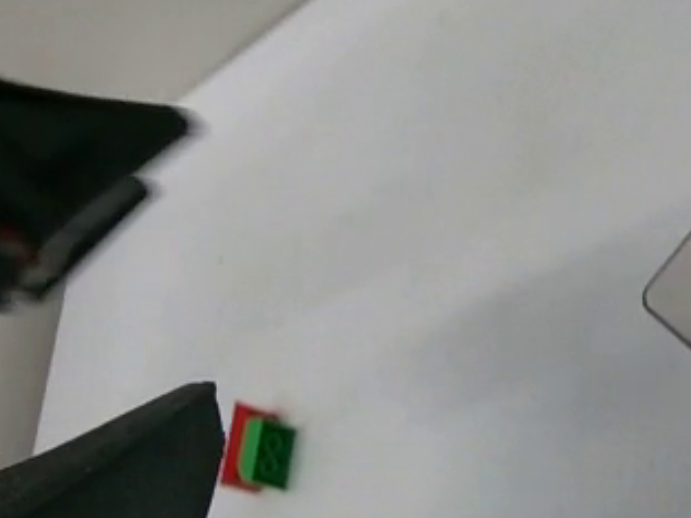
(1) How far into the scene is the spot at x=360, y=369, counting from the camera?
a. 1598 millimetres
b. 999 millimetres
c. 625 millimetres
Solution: c. 625 millimetres
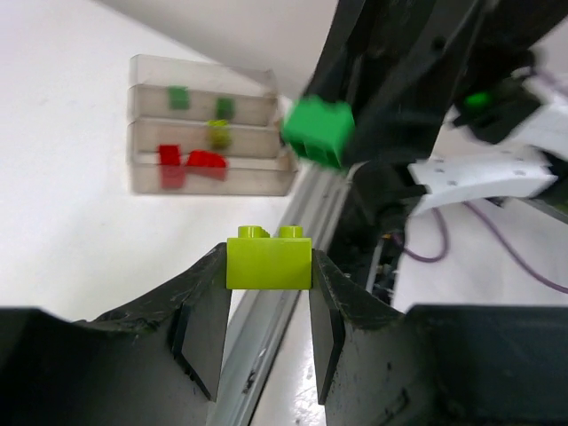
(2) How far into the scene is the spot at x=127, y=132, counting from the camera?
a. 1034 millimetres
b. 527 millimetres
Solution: b. 527 millimetres
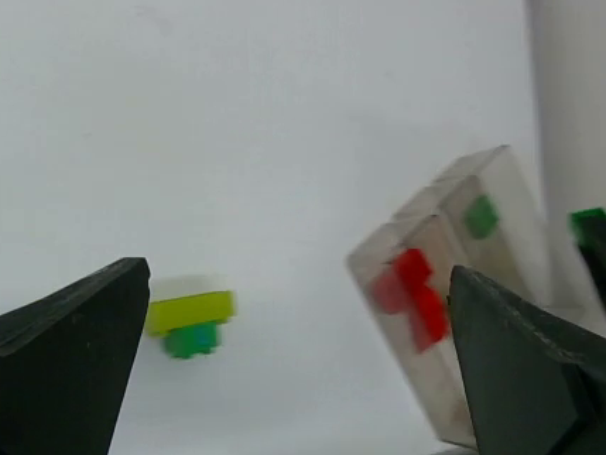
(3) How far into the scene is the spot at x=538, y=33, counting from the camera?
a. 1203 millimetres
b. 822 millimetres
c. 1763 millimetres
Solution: b. 822 millimetres
